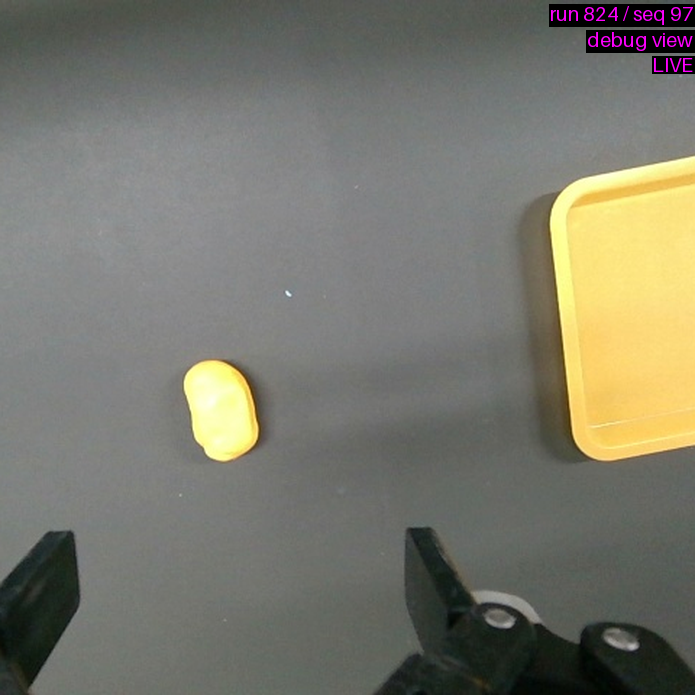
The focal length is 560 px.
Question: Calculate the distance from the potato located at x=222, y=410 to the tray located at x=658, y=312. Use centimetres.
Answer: 41.4

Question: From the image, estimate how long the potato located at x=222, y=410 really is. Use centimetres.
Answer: 9.3

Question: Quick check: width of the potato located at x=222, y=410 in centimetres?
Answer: 5.9

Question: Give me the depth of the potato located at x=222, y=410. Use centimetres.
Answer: 49.4

